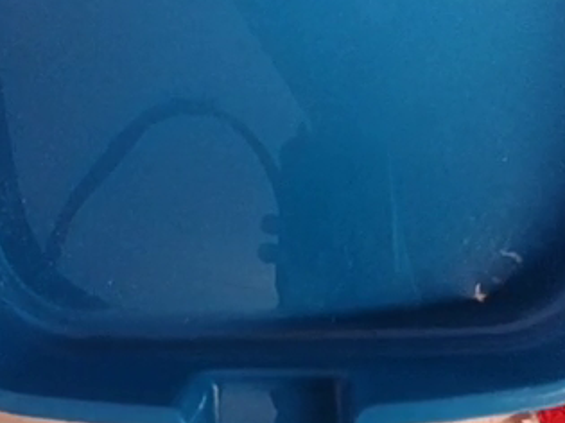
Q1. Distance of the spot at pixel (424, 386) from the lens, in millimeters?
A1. It's 69 mm away.

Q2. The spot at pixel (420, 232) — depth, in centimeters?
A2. I'd say 9.0 cm.

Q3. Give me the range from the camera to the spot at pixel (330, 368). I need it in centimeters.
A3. Around 7.4 cm.

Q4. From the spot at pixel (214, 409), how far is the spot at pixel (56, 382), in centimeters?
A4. They're about 1.9 cm apart.

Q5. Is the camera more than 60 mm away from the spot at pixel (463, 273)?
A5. Yes.

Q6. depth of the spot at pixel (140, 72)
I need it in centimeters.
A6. About 9.5 cm from the camera.

